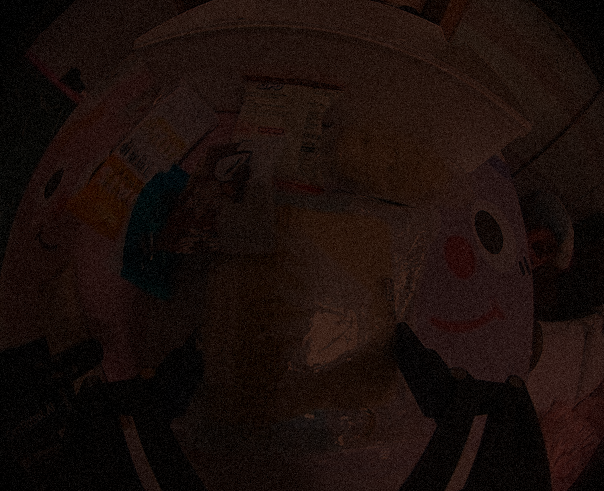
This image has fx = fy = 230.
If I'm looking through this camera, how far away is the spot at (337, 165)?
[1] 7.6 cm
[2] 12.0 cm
[2] 12.0 cm
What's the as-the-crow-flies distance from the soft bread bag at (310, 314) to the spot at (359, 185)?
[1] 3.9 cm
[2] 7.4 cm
[2] 7.4 cm
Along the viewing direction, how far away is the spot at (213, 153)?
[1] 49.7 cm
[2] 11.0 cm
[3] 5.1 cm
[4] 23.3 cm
[2] 11.0 cm
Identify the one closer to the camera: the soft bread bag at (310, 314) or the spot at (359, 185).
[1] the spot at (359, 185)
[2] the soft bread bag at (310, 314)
[2] the soft bread bag at (310, 314)
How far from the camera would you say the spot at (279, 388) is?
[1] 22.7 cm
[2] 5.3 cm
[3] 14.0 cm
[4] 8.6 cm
[4] 8.6 cm
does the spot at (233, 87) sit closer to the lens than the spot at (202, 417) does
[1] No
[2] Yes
[1] No
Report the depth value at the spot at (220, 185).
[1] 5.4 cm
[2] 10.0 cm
[2] 10.0 cm
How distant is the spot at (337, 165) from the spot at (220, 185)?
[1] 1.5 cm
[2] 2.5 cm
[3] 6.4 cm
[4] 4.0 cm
[3] 6.4 cm
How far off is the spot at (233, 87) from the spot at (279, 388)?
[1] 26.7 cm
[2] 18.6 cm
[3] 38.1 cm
[2] 18.6 cm
